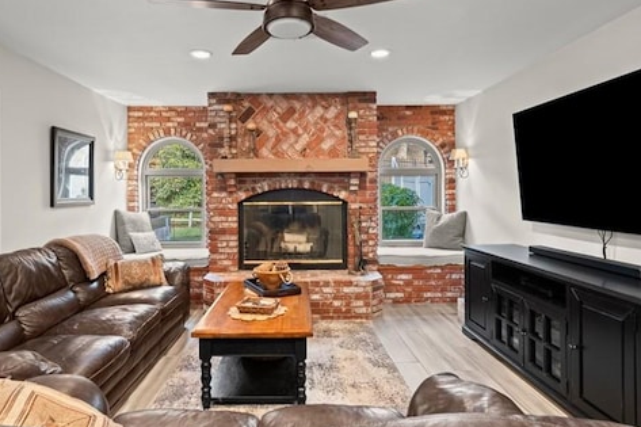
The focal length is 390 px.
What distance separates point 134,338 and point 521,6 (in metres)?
3.21

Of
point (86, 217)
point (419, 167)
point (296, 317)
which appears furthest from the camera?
point (419, 167)

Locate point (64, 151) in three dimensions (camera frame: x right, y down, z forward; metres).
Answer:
(-2.55, -0.62, 3.70)

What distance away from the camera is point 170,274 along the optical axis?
366 centimetres

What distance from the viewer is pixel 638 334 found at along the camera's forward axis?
6.65ft

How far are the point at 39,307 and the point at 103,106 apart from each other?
9.40 ft

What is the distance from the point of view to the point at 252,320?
251 centimetres

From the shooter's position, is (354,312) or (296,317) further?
(354,312)

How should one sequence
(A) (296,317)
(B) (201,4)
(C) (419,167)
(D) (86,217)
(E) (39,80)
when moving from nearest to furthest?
1. (B) (201,4)
2. (A) (296,317)
3. (E) (39,80)
4. (D) (86,217)
5. (C) (419,167)

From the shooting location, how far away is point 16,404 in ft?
3.72

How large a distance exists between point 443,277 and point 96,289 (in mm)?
3728

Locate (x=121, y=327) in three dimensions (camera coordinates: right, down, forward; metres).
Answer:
(-1.31, 0.74, 2.53)

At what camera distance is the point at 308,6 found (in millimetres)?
1841

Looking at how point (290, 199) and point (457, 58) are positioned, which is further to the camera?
point (290, 199)

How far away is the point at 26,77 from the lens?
313cm

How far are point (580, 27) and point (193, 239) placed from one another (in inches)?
189

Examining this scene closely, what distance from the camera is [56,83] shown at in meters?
3.56

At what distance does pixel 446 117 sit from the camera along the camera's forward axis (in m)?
5.41

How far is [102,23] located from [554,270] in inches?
134

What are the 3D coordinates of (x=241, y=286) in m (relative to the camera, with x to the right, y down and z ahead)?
(-0.71, 0.64, 3.50)

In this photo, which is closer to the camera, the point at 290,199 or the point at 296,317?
the point at 296,317

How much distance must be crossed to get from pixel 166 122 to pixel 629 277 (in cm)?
505

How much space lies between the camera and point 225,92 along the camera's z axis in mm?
4476
